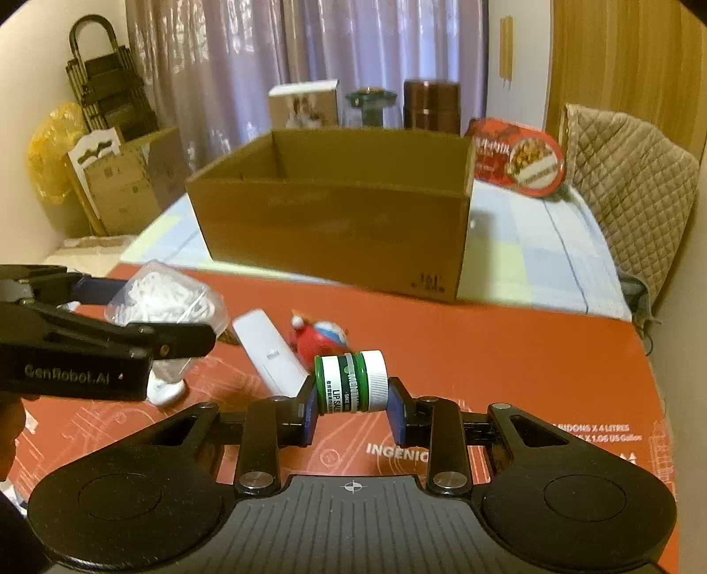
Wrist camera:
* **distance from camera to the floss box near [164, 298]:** 6.3in
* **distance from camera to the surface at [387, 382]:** 5.1in
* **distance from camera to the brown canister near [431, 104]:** 19.6in
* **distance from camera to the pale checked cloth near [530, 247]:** 16.3in
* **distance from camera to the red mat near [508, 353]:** 11.6in
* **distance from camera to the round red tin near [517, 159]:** 19.9in
